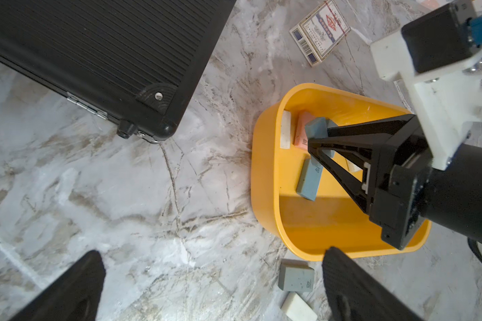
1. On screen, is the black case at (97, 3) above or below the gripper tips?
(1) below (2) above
(2)
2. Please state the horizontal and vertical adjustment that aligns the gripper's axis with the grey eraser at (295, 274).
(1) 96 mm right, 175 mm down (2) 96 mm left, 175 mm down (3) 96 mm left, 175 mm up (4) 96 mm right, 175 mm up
(1)
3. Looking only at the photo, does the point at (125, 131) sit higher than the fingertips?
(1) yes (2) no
(1)
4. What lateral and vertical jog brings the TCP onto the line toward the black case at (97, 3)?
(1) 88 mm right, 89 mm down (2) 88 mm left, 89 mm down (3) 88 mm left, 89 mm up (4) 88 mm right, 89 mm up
(3)
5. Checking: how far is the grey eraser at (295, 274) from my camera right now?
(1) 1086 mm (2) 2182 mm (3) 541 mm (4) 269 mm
(4)
